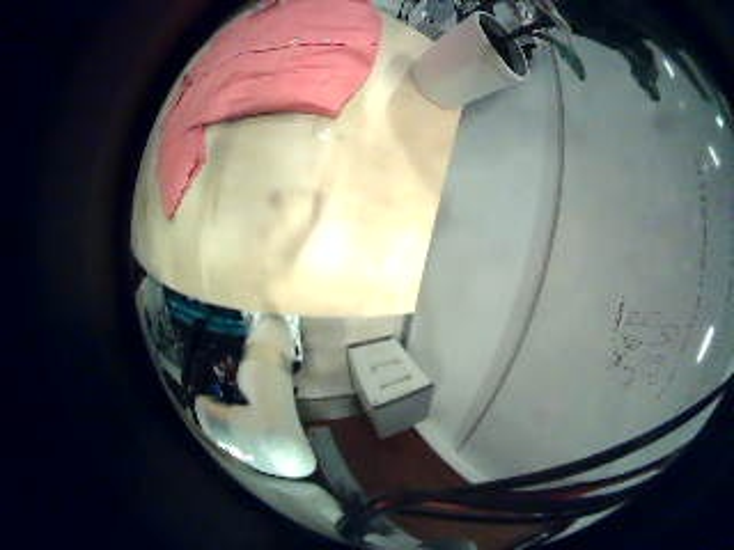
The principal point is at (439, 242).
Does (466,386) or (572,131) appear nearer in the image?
(572,131)

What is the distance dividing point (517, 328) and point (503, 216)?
51.3 cm

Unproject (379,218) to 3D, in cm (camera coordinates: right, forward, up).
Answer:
(-12.6, 34.3, 4.8)

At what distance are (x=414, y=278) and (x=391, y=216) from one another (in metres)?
0.164

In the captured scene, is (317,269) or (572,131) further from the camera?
(572,131)

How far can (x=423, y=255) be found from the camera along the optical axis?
0.427 m

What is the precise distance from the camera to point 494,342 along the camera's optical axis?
2.391 ft

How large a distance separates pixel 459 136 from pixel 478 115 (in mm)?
187

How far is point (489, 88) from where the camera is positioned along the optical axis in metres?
0.279

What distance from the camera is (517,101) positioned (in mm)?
744

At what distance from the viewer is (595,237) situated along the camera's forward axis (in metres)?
0.481

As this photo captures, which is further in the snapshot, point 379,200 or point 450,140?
point 450,140

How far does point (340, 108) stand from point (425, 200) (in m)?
0.266

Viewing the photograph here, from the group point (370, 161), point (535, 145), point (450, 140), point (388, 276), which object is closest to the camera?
point (370, 161)

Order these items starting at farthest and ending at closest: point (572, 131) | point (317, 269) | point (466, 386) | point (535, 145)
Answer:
point (466, 386) → point (535, 145) → point (572, 131) → point (317, 269)

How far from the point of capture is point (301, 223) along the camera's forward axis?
25.1 centimetres

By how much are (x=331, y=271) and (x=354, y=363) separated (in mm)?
994

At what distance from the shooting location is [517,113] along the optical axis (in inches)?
29.25

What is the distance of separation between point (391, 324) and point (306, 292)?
112.2 cm

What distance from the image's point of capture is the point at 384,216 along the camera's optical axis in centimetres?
34.8

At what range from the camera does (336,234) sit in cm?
29.4

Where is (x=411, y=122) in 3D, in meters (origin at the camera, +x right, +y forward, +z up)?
(-0.066, 0.339, 0.272)

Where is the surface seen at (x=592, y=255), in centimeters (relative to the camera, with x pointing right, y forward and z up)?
(54.0, 48.2, -4.7)
